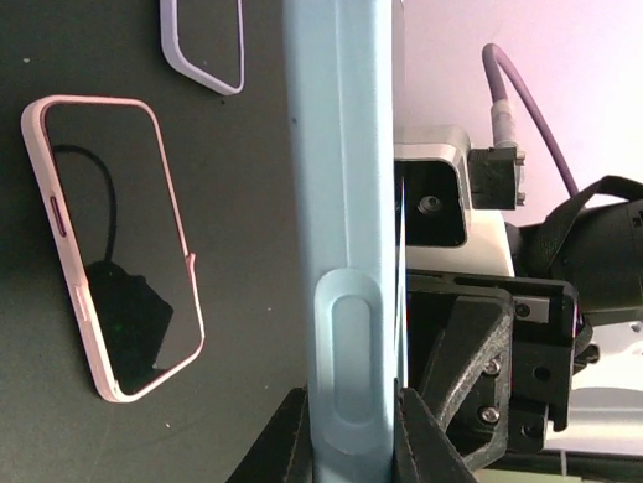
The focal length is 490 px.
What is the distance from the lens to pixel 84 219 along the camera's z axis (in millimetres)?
235

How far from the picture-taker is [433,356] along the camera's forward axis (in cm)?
16.4

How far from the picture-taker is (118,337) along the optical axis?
24.6 centimetres

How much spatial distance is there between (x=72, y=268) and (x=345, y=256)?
20.0 cm

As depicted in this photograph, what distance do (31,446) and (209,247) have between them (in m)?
0.155

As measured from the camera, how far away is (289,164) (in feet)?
1.463

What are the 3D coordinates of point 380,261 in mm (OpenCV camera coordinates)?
(8, 3, 64)

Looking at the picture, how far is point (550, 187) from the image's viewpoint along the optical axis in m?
0.725

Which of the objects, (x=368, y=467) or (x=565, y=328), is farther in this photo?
(x=565, y=328)

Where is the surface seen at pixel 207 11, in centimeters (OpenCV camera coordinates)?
(-7.7, -15.5, 33.2)

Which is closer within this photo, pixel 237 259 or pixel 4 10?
pixel 4 10

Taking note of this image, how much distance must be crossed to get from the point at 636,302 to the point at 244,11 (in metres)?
0.347

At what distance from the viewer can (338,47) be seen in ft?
0.190

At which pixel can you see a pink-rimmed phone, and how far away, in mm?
(118, 254), 252 mm

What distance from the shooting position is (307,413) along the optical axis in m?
0.077

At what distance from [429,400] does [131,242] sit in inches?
7.09

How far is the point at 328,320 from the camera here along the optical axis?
0.219ft

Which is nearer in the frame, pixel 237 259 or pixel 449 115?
pixel 237 259
